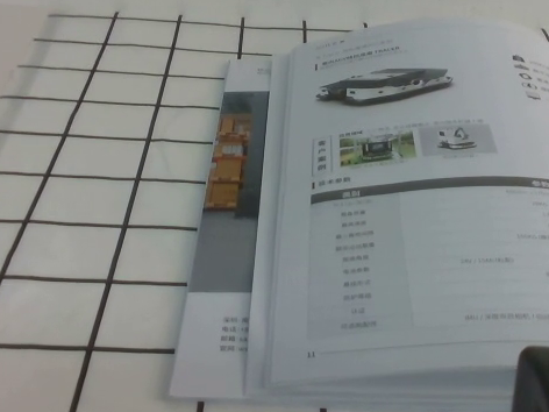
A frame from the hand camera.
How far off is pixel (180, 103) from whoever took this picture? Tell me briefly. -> From where the picture was taken, pixel (180, 103) is about 18.8 in away.
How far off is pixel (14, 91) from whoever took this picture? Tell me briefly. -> From where the picture was taken, pixel (14, 91) is about 19.0 in away.
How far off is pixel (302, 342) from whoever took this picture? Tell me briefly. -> From where the picture was taken, pixel (302, 342) is about 12.0 in away.
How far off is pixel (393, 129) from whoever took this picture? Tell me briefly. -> From where the picture was taken, pixel (393, 129) is about 15.8 in away.
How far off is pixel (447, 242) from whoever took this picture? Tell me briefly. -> From where the picture was taken, pixel (447, 242) is about 12.7 in away.
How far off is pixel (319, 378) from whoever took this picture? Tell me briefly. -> From where the picture was taken, pixel (319, 378) is about 11.5 in away.
